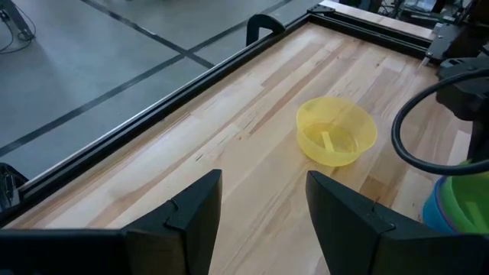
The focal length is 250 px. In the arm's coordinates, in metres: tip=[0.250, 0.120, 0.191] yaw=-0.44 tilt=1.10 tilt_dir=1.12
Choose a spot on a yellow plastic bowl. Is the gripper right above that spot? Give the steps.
Yellow plastic bowl: pixel (335, 131)
Spot straight below the gripper: below the picture
Gap right in the picture ~ 0.141 m
Gap up in the picture ~ 0.229 m
Picture right, in the arm's axes = (cos(yaw), sin(yaw)) = (cos(-0.44), sin(-0.44)) = (0.905, -0.426)
Picture up, in the arm's axes = (-sin(yaw), cos(yaw)) = (0.426, 0.905)
Move = gap right * picture right + gap up * picture up = 0.141 * (0.905, -0.426) + 0.229 * (0.426, 0.905) = (0.225, 0.147) m
Target = tip + move = (0.250, 0.120) + (0.225, 0.147) = (0.475, 0.267) m
Length of the move = sqrt(0.225**2 + 0.147**2) = 0.269 m
Lined up (within 0.02 m)? 0.269 >= 0.02, so no
